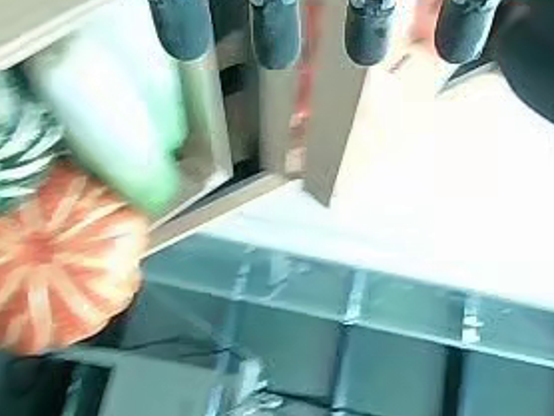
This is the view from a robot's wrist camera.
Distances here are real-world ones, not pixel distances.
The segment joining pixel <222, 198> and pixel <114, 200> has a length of 19.8 centimetres.
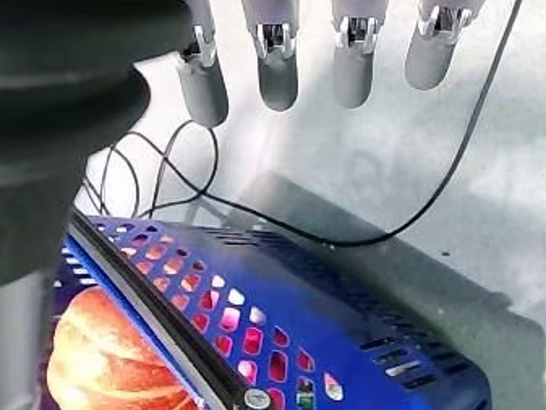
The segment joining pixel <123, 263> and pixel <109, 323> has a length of 15.6 centimetres.
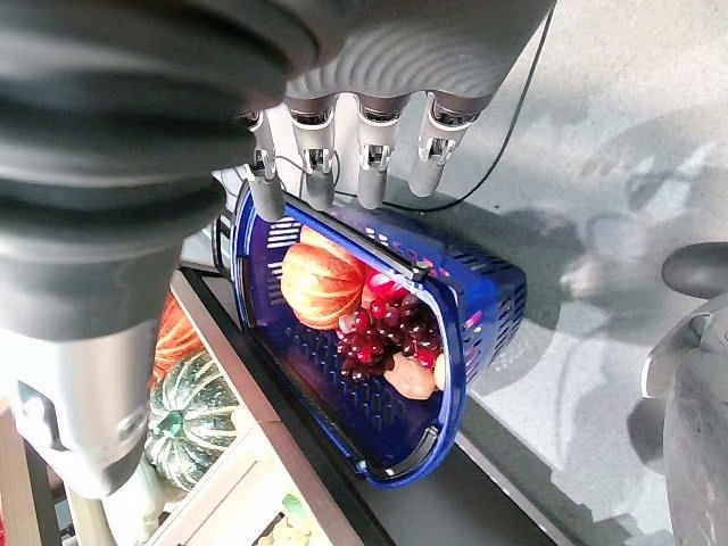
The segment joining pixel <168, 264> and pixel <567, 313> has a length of 68.1 centimetres.
